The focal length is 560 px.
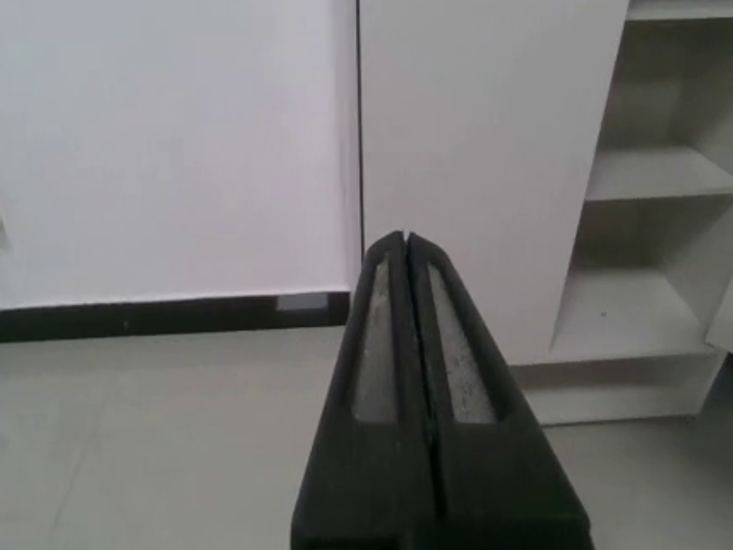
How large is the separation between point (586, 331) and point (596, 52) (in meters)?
0.41

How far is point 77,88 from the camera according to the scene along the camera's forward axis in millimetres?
752

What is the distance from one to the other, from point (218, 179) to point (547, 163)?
1.587ft

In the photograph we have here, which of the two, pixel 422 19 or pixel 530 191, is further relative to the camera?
pixel 530 191

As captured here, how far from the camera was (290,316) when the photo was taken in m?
0.97

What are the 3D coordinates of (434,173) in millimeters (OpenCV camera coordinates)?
(68, -103, 573)

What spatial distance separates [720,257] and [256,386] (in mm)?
691

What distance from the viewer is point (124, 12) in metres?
0.71

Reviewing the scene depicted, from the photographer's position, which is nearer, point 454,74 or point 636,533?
point 454,74

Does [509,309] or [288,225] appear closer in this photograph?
[509,309]

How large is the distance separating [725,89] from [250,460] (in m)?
0.80

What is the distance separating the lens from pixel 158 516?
730 millimetres

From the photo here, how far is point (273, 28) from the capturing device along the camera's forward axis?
732 millimetres

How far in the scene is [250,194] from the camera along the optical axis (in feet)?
2.80

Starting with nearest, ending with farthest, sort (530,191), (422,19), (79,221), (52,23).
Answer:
(422,19) → (530,191) → (52,23) → (79,221)

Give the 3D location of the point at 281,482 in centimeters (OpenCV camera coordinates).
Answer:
(-11.8, 28.6, 77.0)

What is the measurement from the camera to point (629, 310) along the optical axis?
2.713 ft

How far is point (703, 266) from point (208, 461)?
29.34 inches

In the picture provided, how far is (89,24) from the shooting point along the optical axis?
28.09 inches

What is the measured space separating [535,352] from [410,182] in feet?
1.03

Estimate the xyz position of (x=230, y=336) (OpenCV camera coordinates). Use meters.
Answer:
(-0.238, 0.107, 0.970)

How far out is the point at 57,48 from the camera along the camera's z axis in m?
0.72

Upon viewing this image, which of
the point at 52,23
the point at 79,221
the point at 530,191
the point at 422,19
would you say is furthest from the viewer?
the point at 79,221
